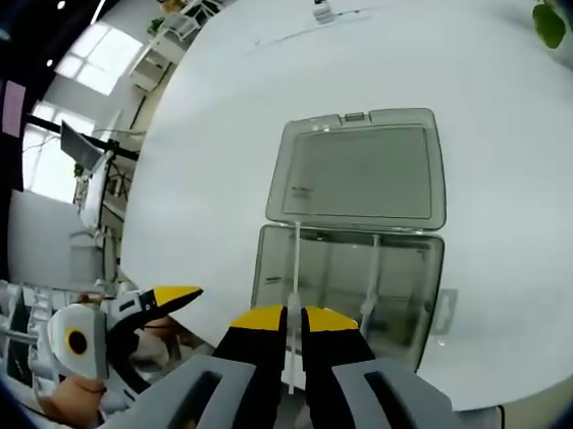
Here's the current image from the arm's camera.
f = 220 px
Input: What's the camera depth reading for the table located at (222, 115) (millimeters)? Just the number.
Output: 367
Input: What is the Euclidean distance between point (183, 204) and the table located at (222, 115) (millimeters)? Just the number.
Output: 184
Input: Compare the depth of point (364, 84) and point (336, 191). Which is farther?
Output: point (364, 84)
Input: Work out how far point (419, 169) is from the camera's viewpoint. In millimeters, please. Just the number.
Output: 160
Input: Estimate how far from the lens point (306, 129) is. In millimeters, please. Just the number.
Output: 227
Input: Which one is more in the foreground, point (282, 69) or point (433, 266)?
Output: point (433, 266)
